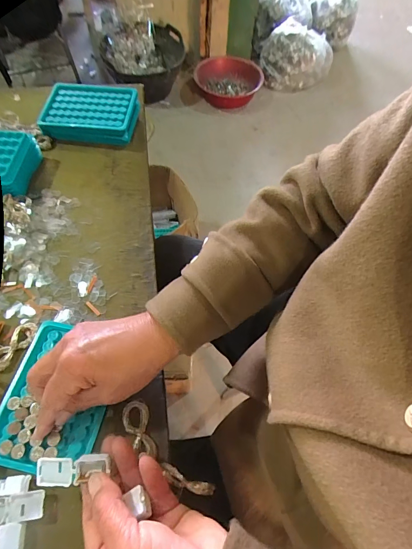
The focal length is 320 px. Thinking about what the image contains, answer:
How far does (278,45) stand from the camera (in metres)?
1.625

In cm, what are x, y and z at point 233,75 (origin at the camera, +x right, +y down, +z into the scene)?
(15.1, -109.7, 177.7)

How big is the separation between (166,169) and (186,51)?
1.090 meters

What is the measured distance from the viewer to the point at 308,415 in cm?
20.1

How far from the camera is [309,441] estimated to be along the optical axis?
0.196 m

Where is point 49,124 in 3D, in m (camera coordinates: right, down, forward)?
(-0.222, -0.213, 0.458)

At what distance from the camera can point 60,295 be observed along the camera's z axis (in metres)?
0.359

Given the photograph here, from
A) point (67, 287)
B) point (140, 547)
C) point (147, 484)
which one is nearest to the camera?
point (140, 547)

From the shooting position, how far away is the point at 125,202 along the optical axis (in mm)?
433

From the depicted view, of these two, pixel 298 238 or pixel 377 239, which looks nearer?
pixel 377 239

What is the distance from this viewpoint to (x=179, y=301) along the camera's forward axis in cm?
27.8

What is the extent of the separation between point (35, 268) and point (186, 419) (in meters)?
0.715

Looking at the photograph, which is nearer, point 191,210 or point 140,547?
point 140,547

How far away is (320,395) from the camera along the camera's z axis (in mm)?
209

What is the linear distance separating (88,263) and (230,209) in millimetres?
1109

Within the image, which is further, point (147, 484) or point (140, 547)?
point (147, 484)

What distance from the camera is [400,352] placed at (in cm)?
18.2

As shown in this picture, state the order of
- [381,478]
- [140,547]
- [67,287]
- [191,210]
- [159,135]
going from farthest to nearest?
[159,135], [191,210], [67,287], [140,547], [381,478]

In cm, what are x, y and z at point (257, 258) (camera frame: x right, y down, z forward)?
(4.6, -1.4, 28.8)

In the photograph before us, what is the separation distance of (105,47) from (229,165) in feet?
2.542

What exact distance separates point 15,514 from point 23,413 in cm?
7.5

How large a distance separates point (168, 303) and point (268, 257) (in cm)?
9.9

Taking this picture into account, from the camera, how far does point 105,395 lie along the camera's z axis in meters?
0.261
